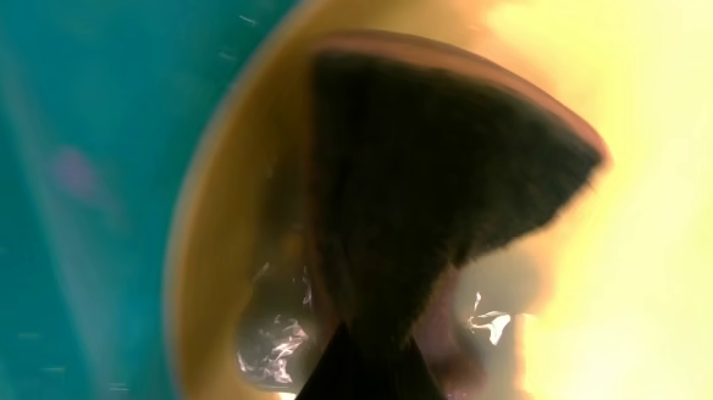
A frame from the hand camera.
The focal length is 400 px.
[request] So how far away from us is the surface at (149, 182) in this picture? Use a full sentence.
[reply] The surface at (149, 182) appears at a camera distance of 9.9 centimetres.
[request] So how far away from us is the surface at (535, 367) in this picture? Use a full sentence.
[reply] The surface at (535, 367) appears at a camera distance of 10.8 centimetres.
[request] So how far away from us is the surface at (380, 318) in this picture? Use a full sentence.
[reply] The surface at (380, 318) appears at a camera distance of 8.5 centimetres.
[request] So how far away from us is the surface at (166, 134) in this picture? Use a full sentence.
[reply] The surface at (166, 134) appears at a camera distance of 9.6 centimetres.
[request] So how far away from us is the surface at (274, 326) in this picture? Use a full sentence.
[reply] The surface at (274, 326) appears at a camera distance of 10.2 centimetres.
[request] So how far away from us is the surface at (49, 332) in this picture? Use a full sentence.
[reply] The surface at (49, 332) appears at a camera distance of 10.7 centimetres.
